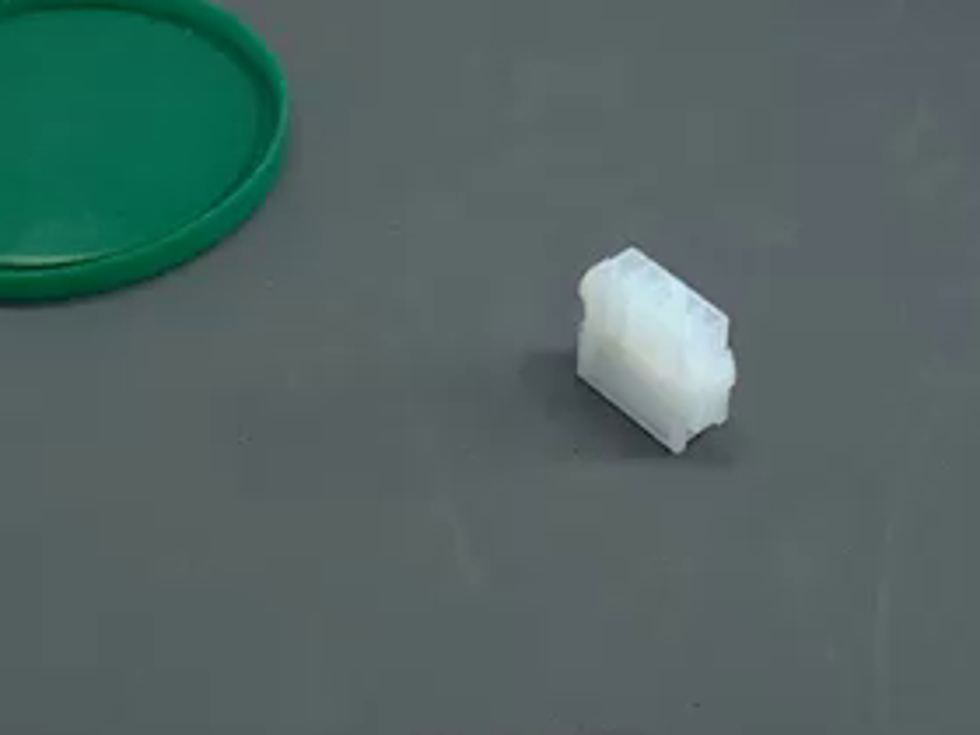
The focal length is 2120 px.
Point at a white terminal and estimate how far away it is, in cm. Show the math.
Pixel: (652, 351)
Opposite edges: (578, 287), (731, 409)
Size in pixels = sqrt((731 - 578)^2 + (409 - 287)^2) = 196 px
Real size: about 3.3 cm
Distance from the camera = focal length * real size / size in pixels = 2120 * 3.3 / 196 = 35.7 cm
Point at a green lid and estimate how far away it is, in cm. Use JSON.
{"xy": [50, 138], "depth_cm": 40.3}
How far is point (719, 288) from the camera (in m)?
0.377
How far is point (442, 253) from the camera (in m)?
0.385
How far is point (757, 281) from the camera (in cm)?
37.8
